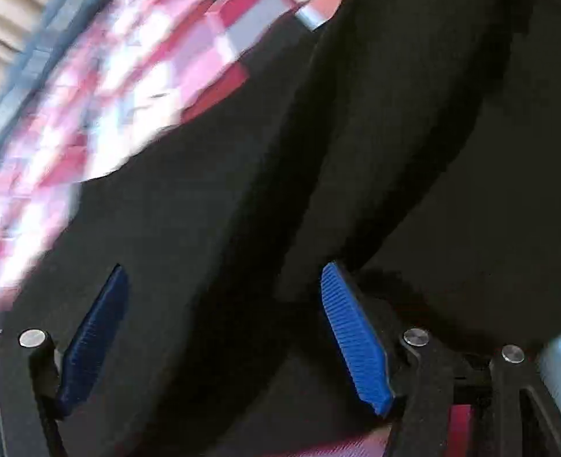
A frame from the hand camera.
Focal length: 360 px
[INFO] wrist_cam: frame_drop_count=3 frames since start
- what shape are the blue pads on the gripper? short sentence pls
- They are long and narrow with rounded ends.
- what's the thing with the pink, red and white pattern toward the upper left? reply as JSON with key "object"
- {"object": "patterned fabric"}
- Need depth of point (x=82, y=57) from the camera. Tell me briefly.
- About 65.0 cm.
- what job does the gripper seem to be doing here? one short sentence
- It seems to be handling a black cloth or garment, maybe to fold or pick it up.
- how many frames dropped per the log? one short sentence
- The log shows 3 frames dropped since start.
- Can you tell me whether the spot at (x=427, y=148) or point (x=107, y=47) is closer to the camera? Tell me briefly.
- The spot at (x=427, y=148), it seems.
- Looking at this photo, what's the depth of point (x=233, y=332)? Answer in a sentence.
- It's 17.4 cm away.
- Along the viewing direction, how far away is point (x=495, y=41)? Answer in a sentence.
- I'd estimate 12.7 cm.
